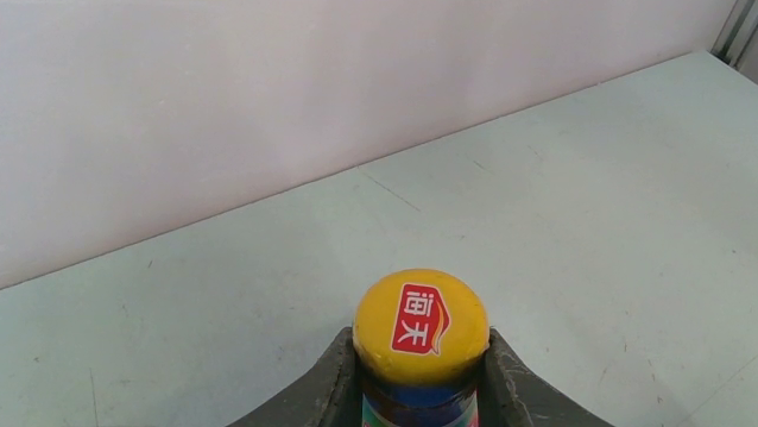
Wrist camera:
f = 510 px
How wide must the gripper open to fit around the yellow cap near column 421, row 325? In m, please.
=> I'd estimate 0.032 meters.
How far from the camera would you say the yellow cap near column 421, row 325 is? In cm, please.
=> The camera is 12.0 centimeters from the yellow cap near column 421, row 325.
